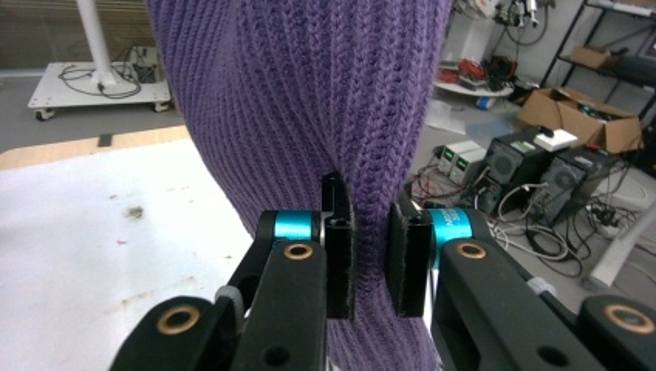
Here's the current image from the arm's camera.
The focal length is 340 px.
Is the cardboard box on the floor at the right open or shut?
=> The cardboard box is open.
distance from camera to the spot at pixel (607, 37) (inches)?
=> 99.5 in
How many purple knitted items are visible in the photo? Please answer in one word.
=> One
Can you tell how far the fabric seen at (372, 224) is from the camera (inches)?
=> 3.9 in
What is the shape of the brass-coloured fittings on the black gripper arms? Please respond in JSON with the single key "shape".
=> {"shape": "ring"}
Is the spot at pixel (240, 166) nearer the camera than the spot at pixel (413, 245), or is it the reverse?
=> the spot at pixel (413, 245)
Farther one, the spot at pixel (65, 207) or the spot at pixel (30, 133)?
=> the spot at pixel (30, 133)
